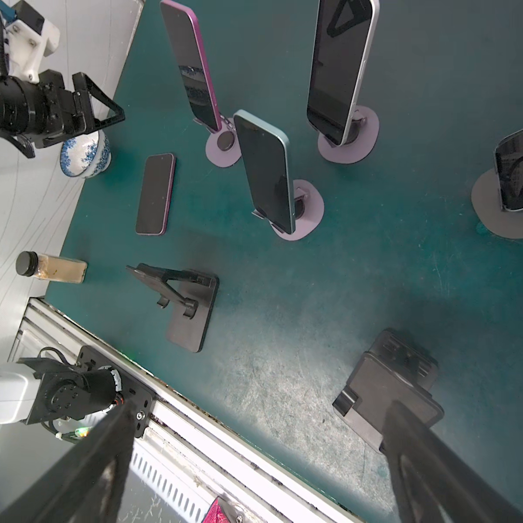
Prompt: To head to the purple phone at 196,88, should the black folding stand at 184,336 move down or up in the image?
(a) down
(b) up
Response: b

Prompt: Are the fingers to the left of the purple phone at 196,88?
(a) Yes
(b) No
Response: b

Prompt: Does the gripper undershoot the black folding stand at 184,336 with its fingertips when it advances 0.69 meters in its pointing direction?
(a) No
(b) Yes
Response: a

Prompt: Along the horizontal axis, is the black folding stand at 184,336 to the left of the gripper?
(a) Yes
(b) No
Response: a

